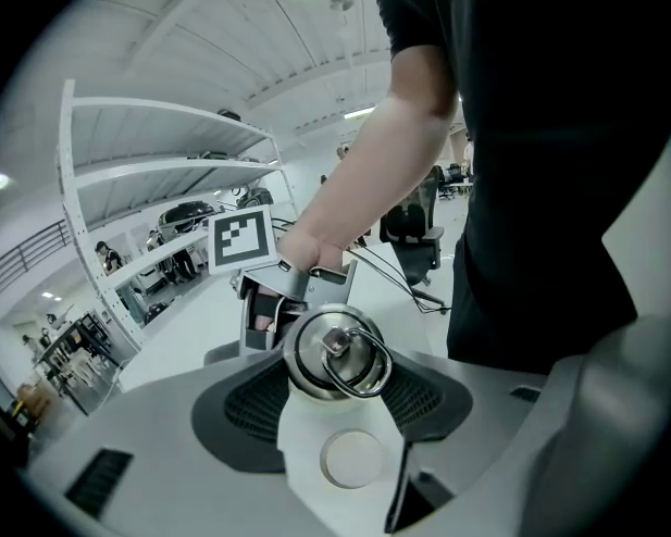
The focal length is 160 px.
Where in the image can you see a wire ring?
(359, 364)

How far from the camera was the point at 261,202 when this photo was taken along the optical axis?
162.4 centimetres

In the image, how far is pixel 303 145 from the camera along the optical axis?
4320 mm

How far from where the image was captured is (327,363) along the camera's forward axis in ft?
0.283

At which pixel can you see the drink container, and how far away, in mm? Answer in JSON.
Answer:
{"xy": [336, 352], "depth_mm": 89}

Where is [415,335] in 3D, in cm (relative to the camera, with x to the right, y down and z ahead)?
(11.0, 9.1, 20.3)

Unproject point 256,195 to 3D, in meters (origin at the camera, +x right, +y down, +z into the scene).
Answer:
(-0.853, -0.796, 1.580)

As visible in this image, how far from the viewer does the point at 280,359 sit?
0.091 metres

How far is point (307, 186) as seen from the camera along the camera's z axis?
16.069 feet

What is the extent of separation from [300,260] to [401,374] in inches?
5.30

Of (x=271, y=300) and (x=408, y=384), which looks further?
(x=271, y=300)

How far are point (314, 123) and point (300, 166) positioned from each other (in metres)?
1.484

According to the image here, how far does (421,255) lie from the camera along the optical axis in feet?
3.126

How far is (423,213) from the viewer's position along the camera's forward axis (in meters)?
1.038

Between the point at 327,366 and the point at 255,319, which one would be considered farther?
the point at 255,319

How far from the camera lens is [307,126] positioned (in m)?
3.382

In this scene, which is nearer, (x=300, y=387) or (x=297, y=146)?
(x=300, y=387)

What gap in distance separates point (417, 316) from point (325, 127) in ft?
15.974

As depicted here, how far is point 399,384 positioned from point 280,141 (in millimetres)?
5031
